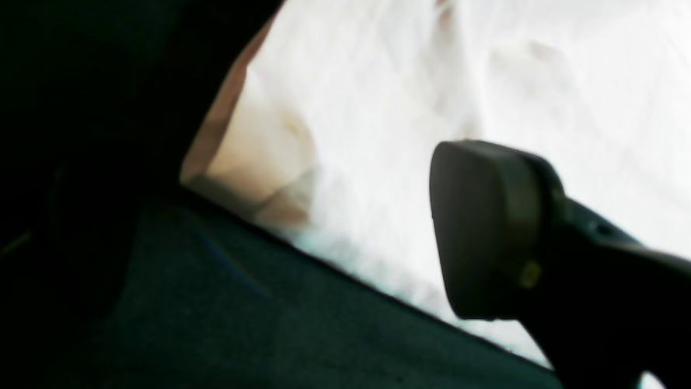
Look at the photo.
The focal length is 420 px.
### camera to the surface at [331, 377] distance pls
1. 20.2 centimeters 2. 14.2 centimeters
2

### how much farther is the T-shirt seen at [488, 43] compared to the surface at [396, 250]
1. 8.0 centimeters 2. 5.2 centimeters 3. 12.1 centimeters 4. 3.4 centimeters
4

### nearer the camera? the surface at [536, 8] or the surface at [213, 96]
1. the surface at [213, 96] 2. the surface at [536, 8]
1

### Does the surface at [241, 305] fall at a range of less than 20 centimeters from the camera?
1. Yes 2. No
1

